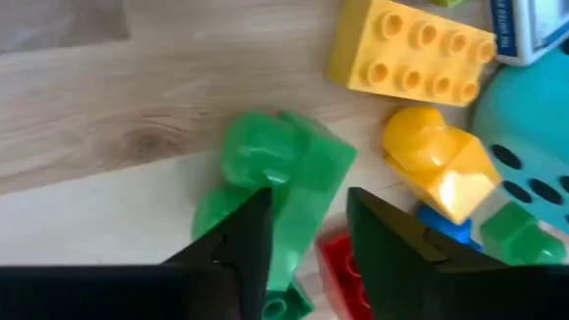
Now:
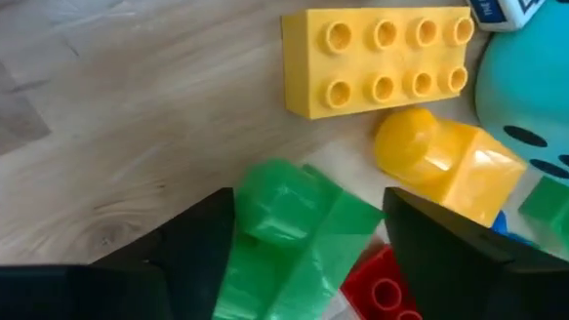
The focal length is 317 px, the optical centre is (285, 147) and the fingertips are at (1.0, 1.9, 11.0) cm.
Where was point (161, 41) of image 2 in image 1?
out of view
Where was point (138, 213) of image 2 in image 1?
[176, 131]
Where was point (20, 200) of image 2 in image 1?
[87, 89]
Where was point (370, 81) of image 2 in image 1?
[403, 71]
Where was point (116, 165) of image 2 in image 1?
[172, 83]
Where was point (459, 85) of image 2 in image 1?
[468, 97]
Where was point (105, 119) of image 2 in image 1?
[178, 40]
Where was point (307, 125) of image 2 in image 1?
[341, 94]
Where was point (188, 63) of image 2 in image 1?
[260, 14]
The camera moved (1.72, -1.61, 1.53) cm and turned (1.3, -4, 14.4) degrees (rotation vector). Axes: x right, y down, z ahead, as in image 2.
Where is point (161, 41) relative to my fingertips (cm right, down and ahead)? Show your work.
Same point in image 1: out of view, so can't triangulate
Depth by eye ≈ 9.2 cm
Right of the camera = (x − centre x) × depth / focal length = (161 − 285) × 9.2 / 317 = -3.6 cm
Down from the camera = (y − centre y) × depth / focal length = (41 − 147) × 9.2 / 317 = -3.1 cm
Offset = (right, down, depth) − fingertips = (-3.6, -3.1, 9.2) − (1.0, 1.9, 11.0) = (-4.6, -5.0, -1.8) cm
Between the fingers? no
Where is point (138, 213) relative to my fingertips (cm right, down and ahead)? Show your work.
Same point in image 1: (176, 131)
Lens distortion: small
With the camera's turn undone = (176, 131) rotated by (-1.3, 4, -14.4) degrees = (200, 163)
Shift in x = 200 − 138 = 62 px
Pixels from centre = 200 − 285 = -85 px
Depth = (focal length × move right − pixels from centre × move ahead) / shift = (317 × 1.72 − (-85) × 1.53) / 62 = (545.24 − (-130.05)) / 62 = 675.29 / 62 = 10.9 cm
Right of the camera = (x − centre x) × depth / focal length = (138 − 285) × 10.9 / 317 = -5.1 cm
Down from the camera = (y − centre y) × depth / focal length = (213 − 147) × 10.9 / 317 = 2.3 cm
Offset = (right, down, depth) − fingertips = (-5.1, 2.3, 10.9) − (1.0, 1.9, 11.0) = (-6.1, 0.4, -0.1) cm
Between the fingers? no
